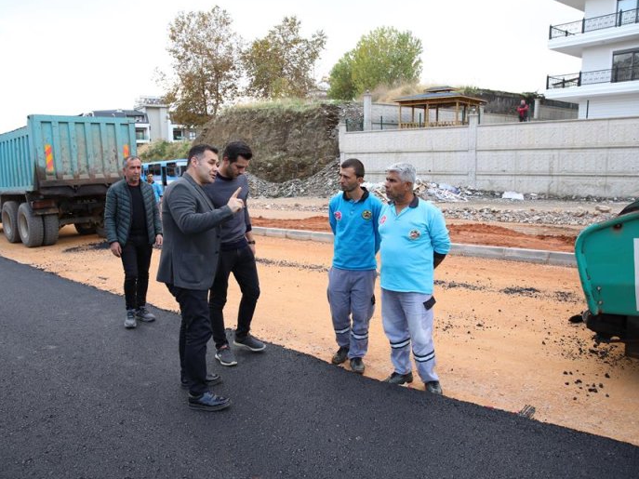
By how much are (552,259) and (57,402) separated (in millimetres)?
7484

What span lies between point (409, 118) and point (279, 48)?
1561cm

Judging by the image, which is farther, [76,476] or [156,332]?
[156,332]

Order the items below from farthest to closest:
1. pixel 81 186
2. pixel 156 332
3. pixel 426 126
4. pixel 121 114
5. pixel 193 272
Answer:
pixel 121 114
pixel 426 126
pixel 81 186
pixel 156 332
pixel 193 272

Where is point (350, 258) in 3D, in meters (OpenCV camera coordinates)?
(0.25, 0.15, 4.35)

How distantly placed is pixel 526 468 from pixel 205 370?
221 centimetres

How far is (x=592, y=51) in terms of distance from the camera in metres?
29.3

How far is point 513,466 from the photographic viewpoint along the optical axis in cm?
302

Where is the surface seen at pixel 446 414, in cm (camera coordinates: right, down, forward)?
(88, 121, 364)

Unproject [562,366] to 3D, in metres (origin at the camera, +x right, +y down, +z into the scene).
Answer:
(2.04, 1.07, 4.44)

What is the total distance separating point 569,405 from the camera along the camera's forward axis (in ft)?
12.4

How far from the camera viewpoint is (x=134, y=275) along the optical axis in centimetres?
604

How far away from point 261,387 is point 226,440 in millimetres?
823

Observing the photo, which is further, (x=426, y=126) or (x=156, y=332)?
(x=426, y=126)

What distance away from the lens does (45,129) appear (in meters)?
11.8

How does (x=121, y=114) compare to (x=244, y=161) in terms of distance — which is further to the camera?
(x=121, y=114)

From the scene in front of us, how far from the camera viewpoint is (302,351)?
5.00m

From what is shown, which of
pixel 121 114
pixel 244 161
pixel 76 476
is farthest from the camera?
pixel 121 114

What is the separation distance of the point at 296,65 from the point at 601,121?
27406 mm

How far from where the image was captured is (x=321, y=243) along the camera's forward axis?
1168 centimetres

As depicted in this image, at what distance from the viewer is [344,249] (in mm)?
4379

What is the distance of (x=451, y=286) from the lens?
7329mm

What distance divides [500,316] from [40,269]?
8184 mm
